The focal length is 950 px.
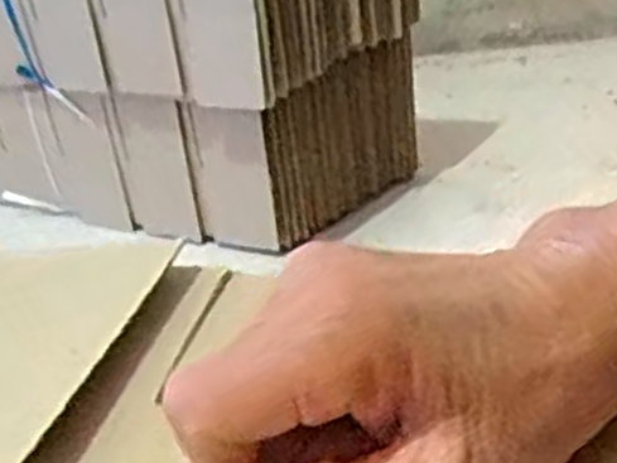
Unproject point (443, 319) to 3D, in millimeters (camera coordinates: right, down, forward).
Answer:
(29, 19, 200)

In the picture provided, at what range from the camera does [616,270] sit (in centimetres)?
22.0

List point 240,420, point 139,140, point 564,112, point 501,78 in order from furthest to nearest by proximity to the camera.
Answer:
point 501,78
point 564,112
point 139,140
point 240,420

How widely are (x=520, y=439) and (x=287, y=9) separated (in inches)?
25.72

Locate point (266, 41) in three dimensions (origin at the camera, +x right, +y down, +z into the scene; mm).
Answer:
(-34, -158, 801)

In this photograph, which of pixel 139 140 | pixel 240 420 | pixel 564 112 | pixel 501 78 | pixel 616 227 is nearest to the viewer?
pixel 240 420

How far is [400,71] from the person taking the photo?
0.962 metres

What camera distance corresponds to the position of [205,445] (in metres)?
0.196

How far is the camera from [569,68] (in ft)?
4.541

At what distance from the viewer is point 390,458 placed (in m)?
0.202

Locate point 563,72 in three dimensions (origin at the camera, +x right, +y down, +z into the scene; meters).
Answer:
(0.372, -0.232, 1.380)

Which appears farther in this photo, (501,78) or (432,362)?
(501,78)

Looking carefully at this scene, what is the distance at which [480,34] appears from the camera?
144.7 centimetres

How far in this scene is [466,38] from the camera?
1436 millimetres

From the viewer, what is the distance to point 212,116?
865mm

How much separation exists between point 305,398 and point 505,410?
0.044 meters

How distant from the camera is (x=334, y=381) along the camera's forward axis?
191mm

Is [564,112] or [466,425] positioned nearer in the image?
[466,425]

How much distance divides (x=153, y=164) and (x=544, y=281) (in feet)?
2.635

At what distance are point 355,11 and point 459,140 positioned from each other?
398 millimetres

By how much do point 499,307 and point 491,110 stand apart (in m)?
1.113

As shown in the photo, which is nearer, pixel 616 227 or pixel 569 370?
pixel 569 370

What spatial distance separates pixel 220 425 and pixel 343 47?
721mm
